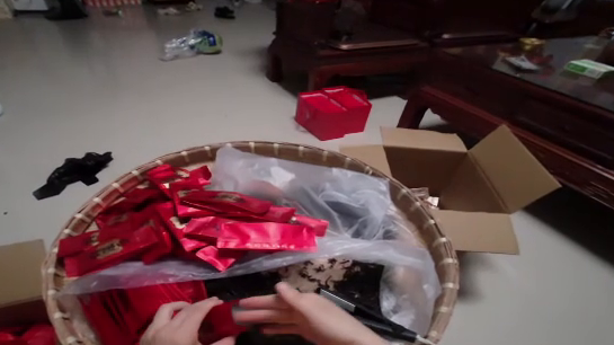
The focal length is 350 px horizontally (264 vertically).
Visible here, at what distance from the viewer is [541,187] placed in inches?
37.69

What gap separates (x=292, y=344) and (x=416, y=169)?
1244 millimetres

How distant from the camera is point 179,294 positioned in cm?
49.6

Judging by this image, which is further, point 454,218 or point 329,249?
point 454,218

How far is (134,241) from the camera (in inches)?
20.43

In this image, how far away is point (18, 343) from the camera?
1.960 feet

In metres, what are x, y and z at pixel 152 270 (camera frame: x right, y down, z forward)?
(-0.234, 0.196, 0.495)

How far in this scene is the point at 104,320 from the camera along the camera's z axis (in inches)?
17.87

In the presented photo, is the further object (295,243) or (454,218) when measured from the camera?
(454,218)

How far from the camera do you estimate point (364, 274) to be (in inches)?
23.64

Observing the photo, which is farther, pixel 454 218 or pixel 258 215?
pixel 454 218

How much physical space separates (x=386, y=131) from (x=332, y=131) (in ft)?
1.705

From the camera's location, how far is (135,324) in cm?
43.5

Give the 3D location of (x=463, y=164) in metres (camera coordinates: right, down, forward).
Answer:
(0.528, -0.031, 1.265)

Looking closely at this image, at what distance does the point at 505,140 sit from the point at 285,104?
1.279 metres

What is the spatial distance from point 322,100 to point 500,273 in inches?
48.16

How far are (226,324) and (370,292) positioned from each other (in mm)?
276

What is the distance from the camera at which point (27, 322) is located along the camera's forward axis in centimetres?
64.1

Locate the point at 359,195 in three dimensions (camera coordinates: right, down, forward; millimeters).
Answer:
(97, 59, 673)

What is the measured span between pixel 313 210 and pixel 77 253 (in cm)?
41.3

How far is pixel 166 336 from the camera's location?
348 millimetres
